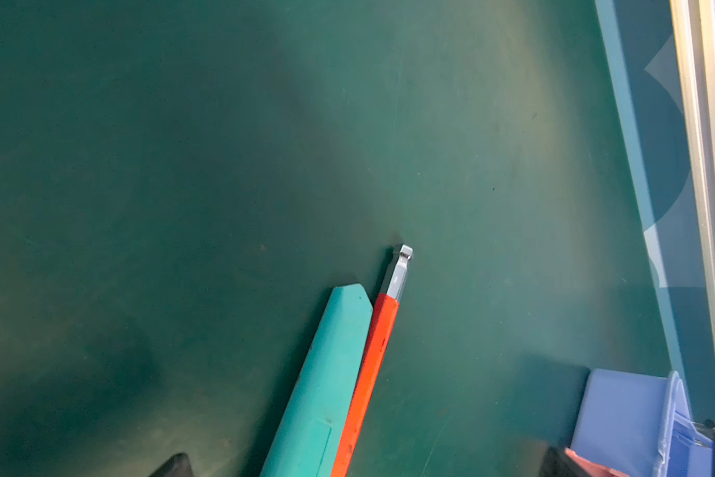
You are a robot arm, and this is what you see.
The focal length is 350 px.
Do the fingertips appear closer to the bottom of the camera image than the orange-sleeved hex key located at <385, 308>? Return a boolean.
True.
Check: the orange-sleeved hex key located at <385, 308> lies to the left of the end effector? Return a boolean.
False
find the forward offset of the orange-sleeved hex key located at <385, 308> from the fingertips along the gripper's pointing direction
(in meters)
Still 0.076 m.
